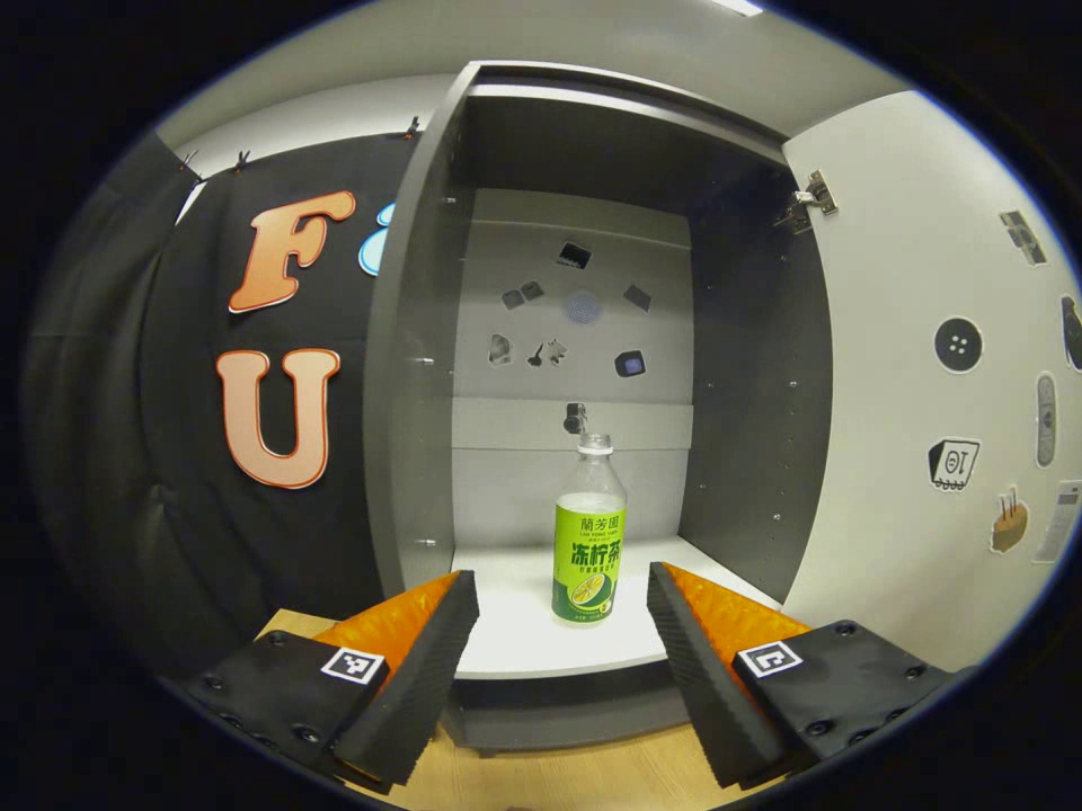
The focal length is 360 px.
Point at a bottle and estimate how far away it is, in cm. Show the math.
Location: (591, 502)
Edge pixels: (554, 525), (623, 530)
Size in pixels = √((623 - 554)² + (530 - 525)²) = 69 px
Real size ≈ 1.6 cm
Depth = focal length × real size / size in pixels = 360 × 1.6 / 69 = 8.3 cm
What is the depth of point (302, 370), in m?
0.16
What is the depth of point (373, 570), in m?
0.17
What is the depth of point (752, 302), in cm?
11.2
